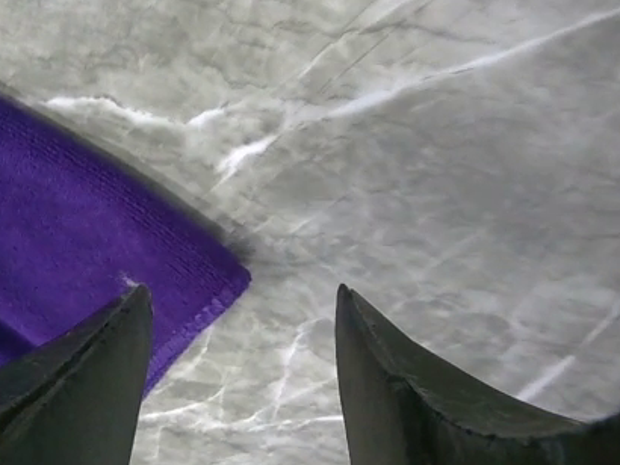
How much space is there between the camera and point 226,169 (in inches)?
7.04

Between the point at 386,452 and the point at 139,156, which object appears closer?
the point at 386,452

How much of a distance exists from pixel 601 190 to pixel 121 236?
0.145m

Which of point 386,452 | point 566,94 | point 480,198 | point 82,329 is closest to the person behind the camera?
point 386,452

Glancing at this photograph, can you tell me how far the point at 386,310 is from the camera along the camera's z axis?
0.695ft

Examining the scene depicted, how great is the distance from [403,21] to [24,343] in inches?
6.99

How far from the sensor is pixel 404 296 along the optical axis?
20.7cm

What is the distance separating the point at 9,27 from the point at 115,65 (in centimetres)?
3.0

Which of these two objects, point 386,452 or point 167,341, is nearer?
point 386,452

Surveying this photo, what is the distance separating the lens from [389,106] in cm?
16.4

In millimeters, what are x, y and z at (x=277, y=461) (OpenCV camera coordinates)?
(-15, 107, 276)

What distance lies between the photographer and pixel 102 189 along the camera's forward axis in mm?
180

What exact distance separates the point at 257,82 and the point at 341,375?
0.080 meters

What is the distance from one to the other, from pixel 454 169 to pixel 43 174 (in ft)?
0.405

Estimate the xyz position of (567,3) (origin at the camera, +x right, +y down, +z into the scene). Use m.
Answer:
(0.061, -0.055, 0.145)

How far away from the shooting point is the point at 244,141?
0.172 meters

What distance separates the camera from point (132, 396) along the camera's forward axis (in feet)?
0.410

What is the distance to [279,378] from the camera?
239 mm

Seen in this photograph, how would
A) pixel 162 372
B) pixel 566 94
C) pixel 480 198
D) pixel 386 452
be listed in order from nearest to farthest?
pixel 386 452
pixel 566 94
pixel 480 198
pixel 162 372

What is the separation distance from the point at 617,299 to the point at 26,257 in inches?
7.78

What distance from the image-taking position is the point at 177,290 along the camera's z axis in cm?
19.8

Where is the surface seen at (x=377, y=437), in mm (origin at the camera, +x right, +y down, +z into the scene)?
(10, 32, 94)

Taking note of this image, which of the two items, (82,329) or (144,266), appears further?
(144,266)
